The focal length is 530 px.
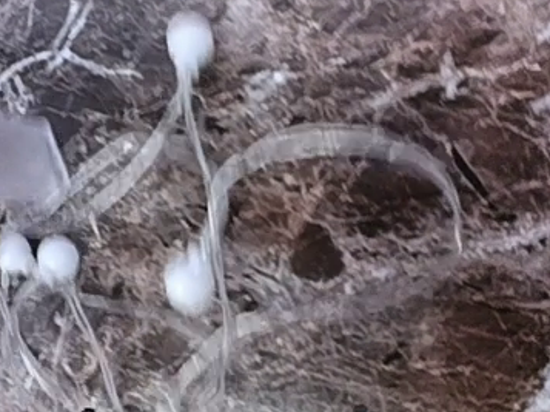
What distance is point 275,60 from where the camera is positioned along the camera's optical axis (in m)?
0.163

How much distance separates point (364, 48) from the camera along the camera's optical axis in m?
0.152

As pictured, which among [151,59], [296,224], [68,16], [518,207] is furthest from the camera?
[68,16]

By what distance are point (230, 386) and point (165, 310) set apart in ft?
0.109

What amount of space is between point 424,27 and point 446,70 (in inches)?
0.59

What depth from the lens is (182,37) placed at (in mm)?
176

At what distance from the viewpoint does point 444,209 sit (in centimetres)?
13.9

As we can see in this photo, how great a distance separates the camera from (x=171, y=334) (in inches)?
6.62

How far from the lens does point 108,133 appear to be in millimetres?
187

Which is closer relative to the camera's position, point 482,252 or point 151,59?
point 482,252

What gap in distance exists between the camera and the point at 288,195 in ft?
0.515

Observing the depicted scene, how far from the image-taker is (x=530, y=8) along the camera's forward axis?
0.435ft

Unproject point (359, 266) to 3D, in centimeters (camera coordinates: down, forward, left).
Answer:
(1.7, 14.7, -2.4)

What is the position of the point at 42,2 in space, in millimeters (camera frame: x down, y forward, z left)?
(-92, 212, 105)

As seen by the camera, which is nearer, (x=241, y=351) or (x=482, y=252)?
(x=482, y=252)

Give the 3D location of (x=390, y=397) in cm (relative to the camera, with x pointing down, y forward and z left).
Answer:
(5.3, 13.9, -3.3)

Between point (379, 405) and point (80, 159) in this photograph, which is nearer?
point (379, 405)

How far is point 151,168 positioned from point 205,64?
1.59 inches

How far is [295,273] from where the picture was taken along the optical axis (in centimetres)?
15.4

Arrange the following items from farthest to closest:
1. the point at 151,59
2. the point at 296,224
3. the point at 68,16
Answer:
the point at 68,16 → the point at 151,59 → the point at 296,224

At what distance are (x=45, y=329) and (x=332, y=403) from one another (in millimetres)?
116

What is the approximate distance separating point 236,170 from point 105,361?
0.084 m

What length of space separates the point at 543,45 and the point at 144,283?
0.146 m
